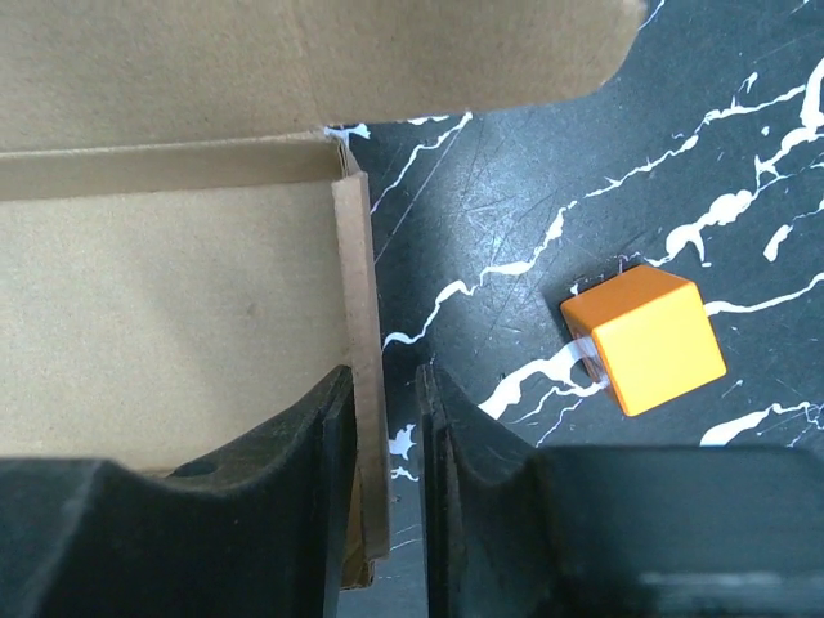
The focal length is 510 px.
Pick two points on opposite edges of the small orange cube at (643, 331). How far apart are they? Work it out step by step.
Real size ≈ 3.9 cm
Opposite edges: (617, 274), (674, 398)
Apparent size = √((674 − 617)² + (398 − 274)²) = 136 px
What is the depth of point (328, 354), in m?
0.155
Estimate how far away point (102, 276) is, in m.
0.146
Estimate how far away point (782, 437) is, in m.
0.170
